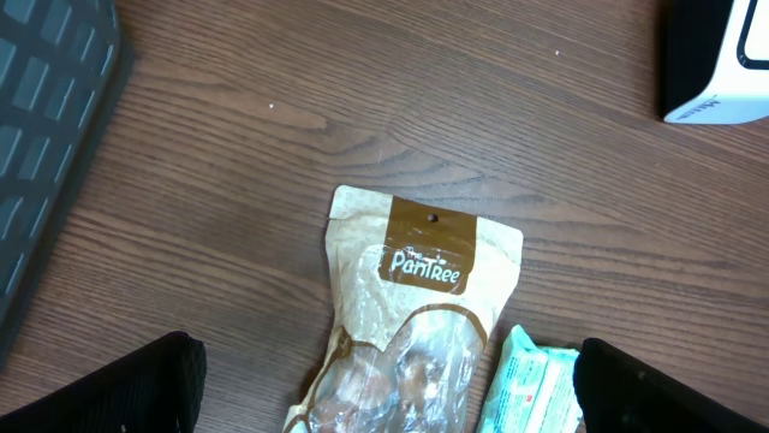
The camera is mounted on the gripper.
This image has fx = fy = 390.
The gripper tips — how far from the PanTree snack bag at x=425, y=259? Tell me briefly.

About 0.191 m straight-line.

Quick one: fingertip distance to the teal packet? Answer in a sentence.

I estimate 0.247 m.

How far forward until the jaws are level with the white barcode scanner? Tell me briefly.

Close to 0.224 m.

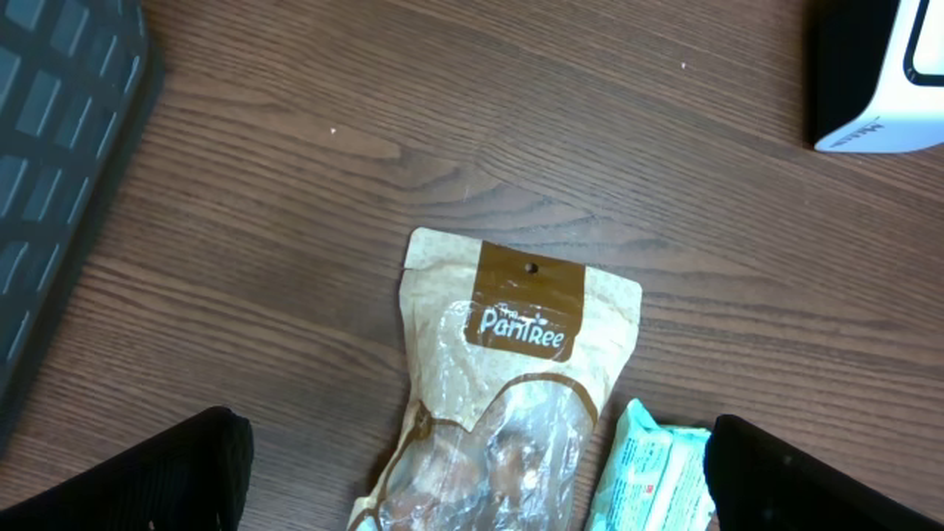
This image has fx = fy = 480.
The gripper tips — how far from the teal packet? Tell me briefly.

About 0.247 m straight-line.

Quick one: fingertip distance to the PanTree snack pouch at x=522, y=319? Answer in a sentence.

I estimate 0.191 m.

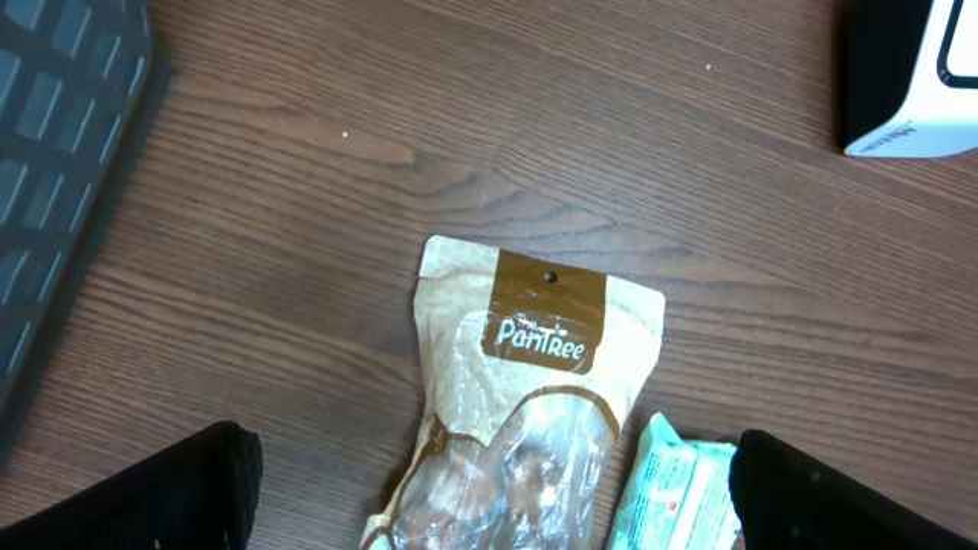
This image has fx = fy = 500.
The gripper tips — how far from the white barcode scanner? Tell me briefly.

About 0.335 m straight-line.

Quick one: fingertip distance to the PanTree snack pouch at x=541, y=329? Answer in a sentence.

I estimate 0.191 m.

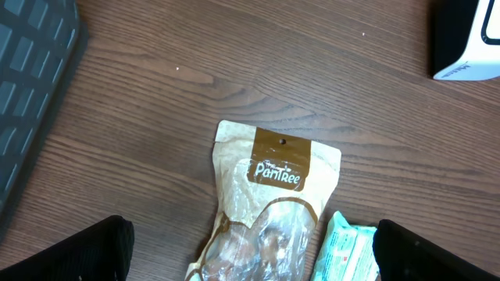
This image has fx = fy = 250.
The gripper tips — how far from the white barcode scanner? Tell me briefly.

About 0.344 m straight-line.

